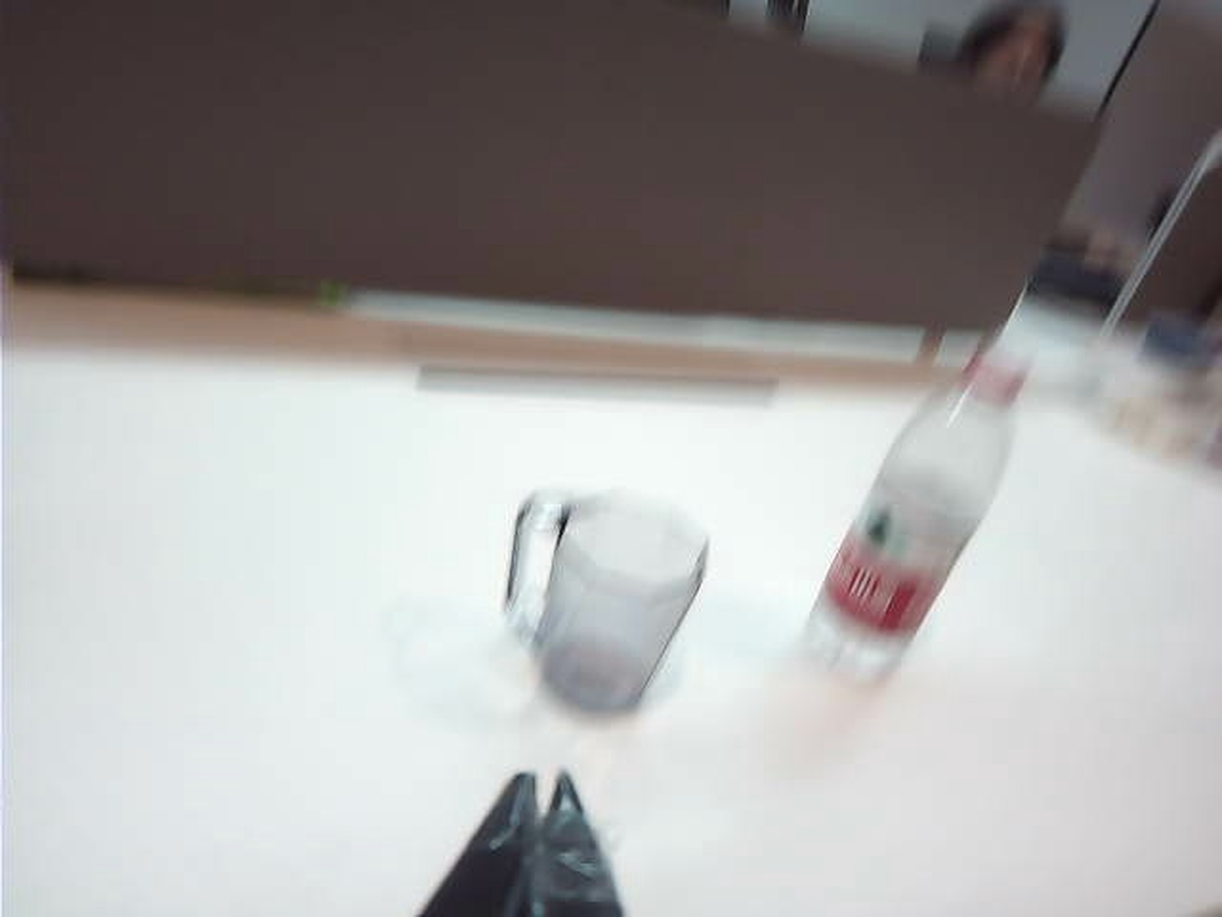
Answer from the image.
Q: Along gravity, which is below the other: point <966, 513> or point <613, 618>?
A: Point <613, 618>
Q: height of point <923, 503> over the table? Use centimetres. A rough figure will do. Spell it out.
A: Thirteen centimetres
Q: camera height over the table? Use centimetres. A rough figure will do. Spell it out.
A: Thirty-six centimetres
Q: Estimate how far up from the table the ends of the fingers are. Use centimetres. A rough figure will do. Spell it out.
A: Twenty-eight centimetres
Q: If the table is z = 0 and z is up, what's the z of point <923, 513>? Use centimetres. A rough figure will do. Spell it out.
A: Thirteen centimetres
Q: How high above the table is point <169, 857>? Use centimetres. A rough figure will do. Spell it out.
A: Zero centimetres
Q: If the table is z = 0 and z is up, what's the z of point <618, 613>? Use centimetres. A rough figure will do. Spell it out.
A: Eight centimetres
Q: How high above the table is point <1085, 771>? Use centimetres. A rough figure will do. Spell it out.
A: Zero centimetres
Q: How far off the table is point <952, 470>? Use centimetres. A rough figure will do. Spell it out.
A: Sixteen centimetres
